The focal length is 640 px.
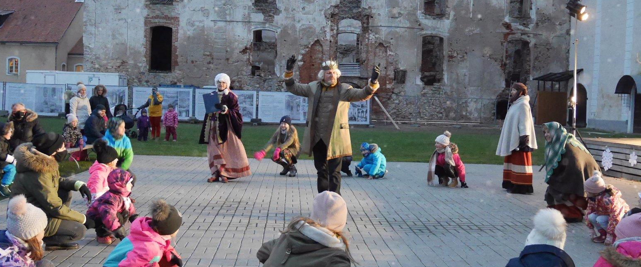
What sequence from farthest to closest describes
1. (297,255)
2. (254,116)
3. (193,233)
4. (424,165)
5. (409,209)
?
1. (254,116)
2. (424,165)
3. (409,209)
4. (193,233)
5. (297,255)

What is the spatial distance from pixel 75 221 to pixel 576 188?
5.84 meters

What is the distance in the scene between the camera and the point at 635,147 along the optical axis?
484 inches

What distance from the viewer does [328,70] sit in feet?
25.2

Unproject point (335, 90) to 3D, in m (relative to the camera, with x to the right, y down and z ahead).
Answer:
(0.18, -0.53, 7.82)

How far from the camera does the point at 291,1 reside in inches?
1448

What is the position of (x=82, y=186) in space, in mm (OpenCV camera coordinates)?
(-2368, 527, 6324)

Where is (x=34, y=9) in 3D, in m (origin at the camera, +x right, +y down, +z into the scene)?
(-23.22, -10.07, 51.91)

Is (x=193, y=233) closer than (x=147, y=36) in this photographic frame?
Yes

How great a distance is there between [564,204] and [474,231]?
4.80ft

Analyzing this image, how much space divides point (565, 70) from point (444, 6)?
8192mm

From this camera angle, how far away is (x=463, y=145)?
873 inches

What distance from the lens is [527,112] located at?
10.2 m

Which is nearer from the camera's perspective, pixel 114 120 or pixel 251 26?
pixel 114 120

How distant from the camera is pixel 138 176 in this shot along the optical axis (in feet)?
38.0

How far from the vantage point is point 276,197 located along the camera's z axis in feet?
31.8

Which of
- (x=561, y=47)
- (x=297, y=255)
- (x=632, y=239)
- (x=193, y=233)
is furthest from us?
(x=561, y=47)

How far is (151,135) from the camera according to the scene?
2192 centimetres

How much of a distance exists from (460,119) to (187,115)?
15.9 meters

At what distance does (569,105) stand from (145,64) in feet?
86.5

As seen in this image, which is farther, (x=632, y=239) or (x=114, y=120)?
(x=114, y=120)

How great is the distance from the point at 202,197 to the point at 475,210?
395 cm

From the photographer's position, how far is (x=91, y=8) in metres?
36.0
